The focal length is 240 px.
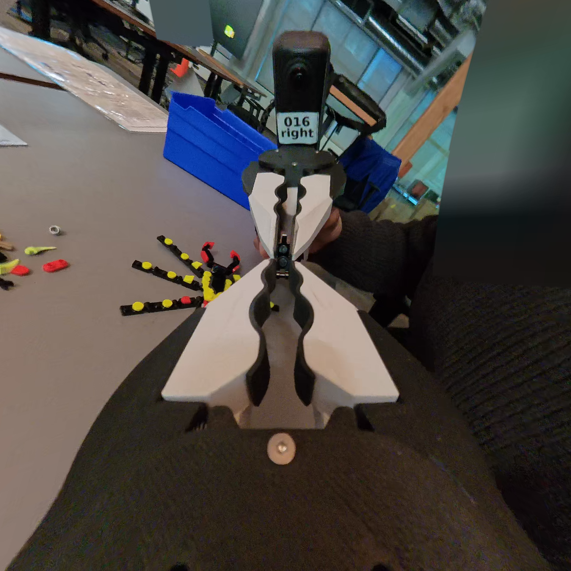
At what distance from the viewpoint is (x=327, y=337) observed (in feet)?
0.270

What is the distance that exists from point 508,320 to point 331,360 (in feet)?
0.559

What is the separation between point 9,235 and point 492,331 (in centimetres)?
38.0

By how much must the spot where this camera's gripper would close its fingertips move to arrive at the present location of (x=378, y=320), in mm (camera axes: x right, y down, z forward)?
(183, 83, 321)

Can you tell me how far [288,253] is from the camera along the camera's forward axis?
0.153 meters

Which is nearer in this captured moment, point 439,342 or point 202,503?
point 202,503

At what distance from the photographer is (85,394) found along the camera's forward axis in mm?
151

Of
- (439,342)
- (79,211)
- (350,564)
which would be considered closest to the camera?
(350,564)

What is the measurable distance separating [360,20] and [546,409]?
6.544 meters

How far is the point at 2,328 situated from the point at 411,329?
0.346 metres

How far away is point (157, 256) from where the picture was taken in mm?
265

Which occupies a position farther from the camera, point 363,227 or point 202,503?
point 363,227

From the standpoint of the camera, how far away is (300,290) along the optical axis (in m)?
0.106

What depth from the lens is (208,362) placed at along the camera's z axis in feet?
0.240

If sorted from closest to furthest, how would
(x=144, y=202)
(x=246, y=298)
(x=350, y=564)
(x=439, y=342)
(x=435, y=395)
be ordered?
(x=350, y=564) → (x=435, y=395) → (x=246, y=298) → (x=439, y=342) → (x=144, y=202)

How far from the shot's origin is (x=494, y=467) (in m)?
0.148

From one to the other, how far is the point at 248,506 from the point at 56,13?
3993 millimetres

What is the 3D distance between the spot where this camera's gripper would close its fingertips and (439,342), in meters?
0.166

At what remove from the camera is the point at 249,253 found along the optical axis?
0.375 meters

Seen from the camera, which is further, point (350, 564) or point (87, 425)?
point (87, 425)

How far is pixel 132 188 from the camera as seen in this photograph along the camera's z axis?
0.326 meters

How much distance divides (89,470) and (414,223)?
442mm

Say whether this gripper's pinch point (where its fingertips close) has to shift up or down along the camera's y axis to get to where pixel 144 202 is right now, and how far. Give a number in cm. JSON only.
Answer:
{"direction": "up", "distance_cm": 9.5}

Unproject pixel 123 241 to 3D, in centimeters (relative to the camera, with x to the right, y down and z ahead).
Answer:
(-17.1, -4.7, 25.4)

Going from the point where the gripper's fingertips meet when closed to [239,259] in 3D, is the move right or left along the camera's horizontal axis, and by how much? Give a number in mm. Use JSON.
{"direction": "left", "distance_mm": 60}

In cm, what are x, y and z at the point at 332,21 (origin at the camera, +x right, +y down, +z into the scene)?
(93.2, -528.7, 479.9)

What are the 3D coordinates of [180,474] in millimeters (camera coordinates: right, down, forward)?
(-20, 36, 46)
